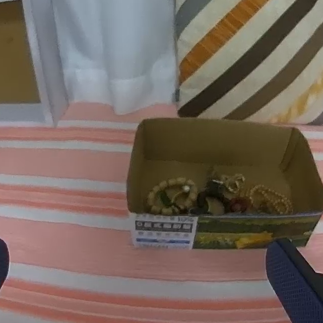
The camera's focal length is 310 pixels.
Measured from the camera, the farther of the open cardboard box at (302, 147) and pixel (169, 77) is pixel (169, 77).
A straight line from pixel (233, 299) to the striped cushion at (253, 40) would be 19.6 inches long.
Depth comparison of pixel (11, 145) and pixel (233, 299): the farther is pixel (11, 145).
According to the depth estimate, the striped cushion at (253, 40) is 23.7 inches from the camera.
